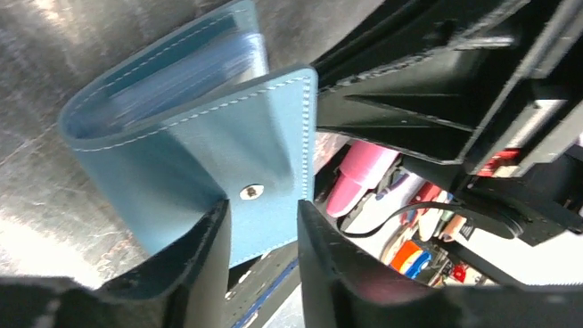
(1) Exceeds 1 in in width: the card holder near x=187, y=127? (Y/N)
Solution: Y
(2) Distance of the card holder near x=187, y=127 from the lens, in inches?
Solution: about 4.4 in
